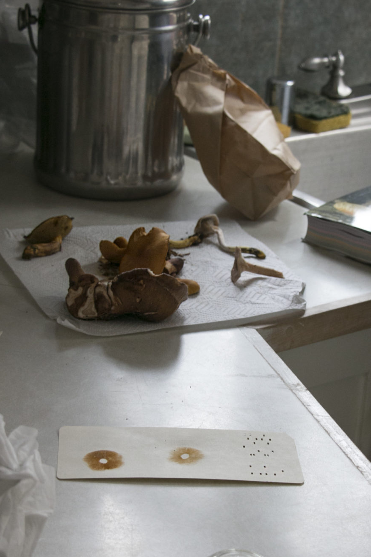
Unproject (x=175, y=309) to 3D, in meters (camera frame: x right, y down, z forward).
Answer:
(-0.01, 0.03, 0.90)

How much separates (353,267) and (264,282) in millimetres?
142

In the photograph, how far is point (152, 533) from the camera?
62cm

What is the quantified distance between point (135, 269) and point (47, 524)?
341mm

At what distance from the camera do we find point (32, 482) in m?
0.53

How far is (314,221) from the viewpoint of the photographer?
1126 millimetres

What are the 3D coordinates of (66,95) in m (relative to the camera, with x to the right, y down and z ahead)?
(-0.17, -0.26, 1.20)

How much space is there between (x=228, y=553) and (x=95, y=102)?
2.55 feet

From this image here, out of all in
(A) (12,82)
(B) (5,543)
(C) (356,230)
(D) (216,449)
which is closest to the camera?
(B) (5,543)

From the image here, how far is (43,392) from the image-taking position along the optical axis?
30.9 inches

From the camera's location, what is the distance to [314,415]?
2.53 ft

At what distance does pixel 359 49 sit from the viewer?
196cm

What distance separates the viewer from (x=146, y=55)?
1173 millimetres

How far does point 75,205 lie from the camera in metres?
1.23

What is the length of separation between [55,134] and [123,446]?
646 millimetres

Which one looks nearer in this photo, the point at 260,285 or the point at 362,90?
the point at 260,285

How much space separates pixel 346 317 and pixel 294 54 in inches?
40.9

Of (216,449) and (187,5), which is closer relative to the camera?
(216,449)

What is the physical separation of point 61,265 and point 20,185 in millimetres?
314

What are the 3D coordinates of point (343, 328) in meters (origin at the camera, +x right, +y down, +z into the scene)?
(0.19, 0.06, 0.99)

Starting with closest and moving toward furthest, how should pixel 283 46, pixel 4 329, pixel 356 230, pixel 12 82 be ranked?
pixel 4 329
pixel 356 230
pixel 12 82
pixel 283 46

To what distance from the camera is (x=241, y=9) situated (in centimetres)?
174

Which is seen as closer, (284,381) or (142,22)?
(284,381)
